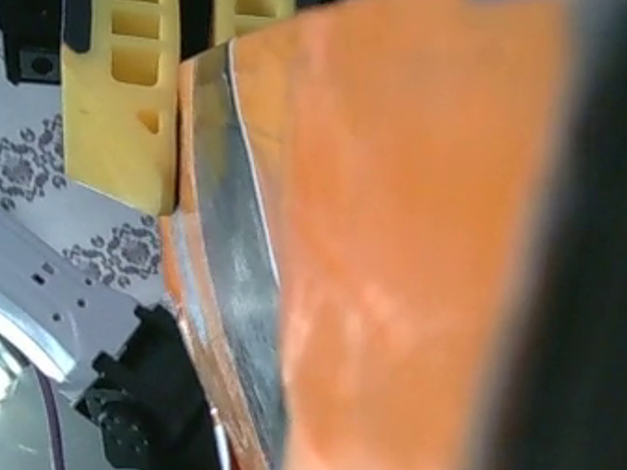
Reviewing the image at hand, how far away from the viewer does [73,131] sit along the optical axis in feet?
0.550

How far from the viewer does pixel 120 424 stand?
47.3cm

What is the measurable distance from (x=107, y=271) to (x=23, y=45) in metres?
0.627

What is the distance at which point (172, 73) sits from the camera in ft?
0.545

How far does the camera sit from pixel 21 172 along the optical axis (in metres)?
0.743

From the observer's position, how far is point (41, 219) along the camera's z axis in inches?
30.60

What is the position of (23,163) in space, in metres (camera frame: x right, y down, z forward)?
(-0.284, -0.070, 0.739)

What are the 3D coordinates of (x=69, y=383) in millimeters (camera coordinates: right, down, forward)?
(-154, 94, 473)

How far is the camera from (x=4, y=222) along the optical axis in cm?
47.7

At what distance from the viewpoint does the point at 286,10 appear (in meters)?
0.187

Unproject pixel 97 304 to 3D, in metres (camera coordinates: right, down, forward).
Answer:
(-0.139, 0.046, 0.484)

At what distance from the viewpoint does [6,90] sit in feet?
2.308

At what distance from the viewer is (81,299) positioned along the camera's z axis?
0.480 metres
